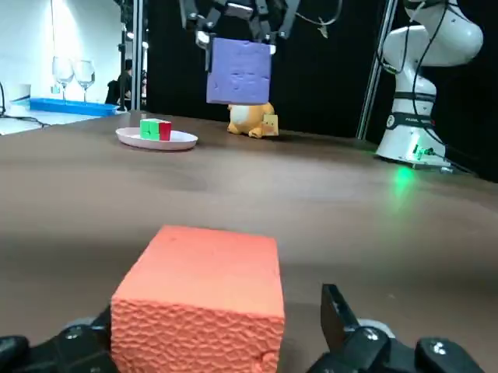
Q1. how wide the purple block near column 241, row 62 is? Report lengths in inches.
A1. 2.6in.

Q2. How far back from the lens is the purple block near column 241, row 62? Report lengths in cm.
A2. 34.1cm.

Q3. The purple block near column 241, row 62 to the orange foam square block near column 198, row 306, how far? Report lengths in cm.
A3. 30.1cm.

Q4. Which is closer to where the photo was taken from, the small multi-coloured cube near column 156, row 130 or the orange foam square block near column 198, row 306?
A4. The orange foam square block.

